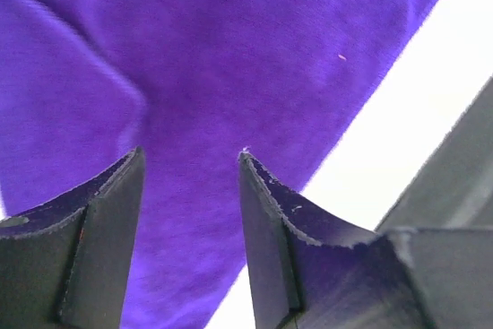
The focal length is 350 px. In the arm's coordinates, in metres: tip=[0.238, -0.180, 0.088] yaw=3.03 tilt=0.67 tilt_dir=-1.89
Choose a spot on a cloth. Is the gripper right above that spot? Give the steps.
Cloth: pixel (216, 35)
Where the gripper would land: (176, 117)
Error right in the image ≈ 0.025 m
Error up in the image ≈ 0.052 m
Image right, in the arm's axes = (cos(yaw), sin(yaw)) = (cos(3.03), sin(3.03)) = (-0.994, 0.111)
Image up, in the arm's axes = (-sin(yaw), cos(yaw)) = (-0.111, -0.994)
Move = error right × image right + error up × image up = 0.025 × (-0.994, 0.111) + 0.052 × (-0.111, -0.994) = (-0.031, -0.049) m
Target = tip + move = (0.238, -0.180) + (-0.031, -0.049) = (0.207, -0.229) m
Distance to move = √((-0.031)² + (-0.049)²) = 0.058 m
Lined up (within 0.02 m)? 0.058 ≥ 0.02, so no
